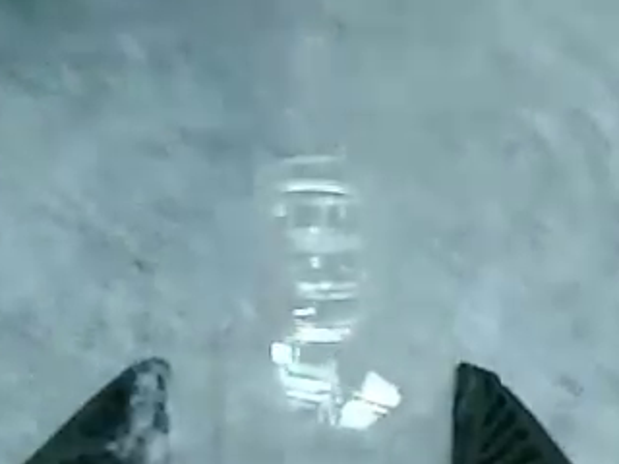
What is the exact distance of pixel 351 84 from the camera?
175 millimetres

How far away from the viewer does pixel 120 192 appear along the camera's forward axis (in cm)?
17.8

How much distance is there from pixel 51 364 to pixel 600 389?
0.121m

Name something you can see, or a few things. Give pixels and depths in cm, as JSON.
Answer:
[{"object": "uncapped bottle", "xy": [312, 329], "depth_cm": 18.7}]

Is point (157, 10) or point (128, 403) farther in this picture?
point (157, 10)

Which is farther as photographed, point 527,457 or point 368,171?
point 368,171

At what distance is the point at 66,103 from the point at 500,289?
9.7 centimetres

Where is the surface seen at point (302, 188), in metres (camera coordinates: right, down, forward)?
(-0.001, -0.009, 0.180)

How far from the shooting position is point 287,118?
0.176 metres

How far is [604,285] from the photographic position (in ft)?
0.618

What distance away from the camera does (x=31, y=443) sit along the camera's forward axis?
190 mm

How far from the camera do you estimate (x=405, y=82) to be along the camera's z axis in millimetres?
175

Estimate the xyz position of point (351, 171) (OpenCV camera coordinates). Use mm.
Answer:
(9, -13, 179)

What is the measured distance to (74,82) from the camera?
0.564ft

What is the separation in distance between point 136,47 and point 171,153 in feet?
0.071

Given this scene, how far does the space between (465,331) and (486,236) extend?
0.071ft

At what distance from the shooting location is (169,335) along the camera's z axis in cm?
18.6
